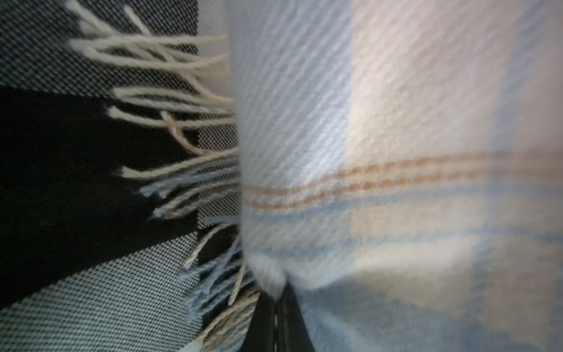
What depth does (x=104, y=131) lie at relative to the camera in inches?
3.54

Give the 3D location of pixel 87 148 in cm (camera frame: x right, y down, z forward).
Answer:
(-8.4, -1.1, 8.7)

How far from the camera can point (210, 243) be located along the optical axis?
0.452ft

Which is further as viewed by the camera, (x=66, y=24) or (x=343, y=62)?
(x=66, y=24)

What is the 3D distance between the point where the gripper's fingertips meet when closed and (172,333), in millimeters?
91

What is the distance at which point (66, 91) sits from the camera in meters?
0.079

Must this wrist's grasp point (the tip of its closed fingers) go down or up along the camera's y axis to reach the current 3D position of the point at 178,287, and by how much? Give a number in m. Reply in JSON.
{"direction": "down", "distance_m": 0.019}

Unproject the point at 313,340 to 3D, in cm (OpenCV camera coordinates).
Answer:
(1.8, 8.0, 10.1)

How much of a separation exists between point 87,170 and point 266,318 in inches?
3.82

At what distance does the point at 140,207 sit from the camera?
0.106 meters

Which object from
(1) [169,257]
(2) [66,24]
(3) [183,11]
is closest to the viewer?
(2) [66,24]

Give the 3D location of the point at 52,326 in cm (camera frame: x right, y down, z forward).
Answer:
(-10.0, 6.4, 8.7)

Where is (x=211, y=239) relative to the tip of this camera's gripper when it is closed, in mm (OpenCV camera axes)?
(-47, -7, 42)

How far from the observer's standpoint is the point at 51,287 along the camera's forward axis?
0.086m

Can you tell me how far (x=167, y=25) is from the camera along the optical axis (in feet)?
0.317

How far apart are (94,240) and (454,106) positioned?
0.148m

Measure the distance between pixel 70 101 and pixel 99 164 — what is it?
2.6 centimetres

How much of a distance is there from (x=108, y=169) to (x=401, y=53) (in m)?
0.122

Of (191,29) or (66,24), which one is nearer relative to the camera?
(66,24)

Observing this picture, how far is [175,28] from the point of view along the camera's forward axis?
99 mm

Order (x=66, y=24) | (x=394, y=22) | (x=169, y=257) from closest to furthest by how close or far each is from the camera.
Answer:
(x=394, y=22)
(x=66, y=24)
(x=169, y=257)

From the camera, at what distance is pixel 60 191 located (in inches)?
3.30

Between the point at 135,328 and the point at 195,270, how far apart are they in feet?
0.131

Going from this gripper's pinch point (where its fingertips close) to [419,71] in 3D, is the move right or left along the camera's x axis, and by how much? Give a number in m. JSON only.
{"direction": "right", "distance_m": 0.035}

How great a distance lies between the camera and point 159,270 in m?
0.118

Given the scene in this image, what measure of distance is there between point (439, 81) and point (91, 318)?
16.7cm

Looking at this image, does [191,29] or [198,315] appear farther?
[198,315]
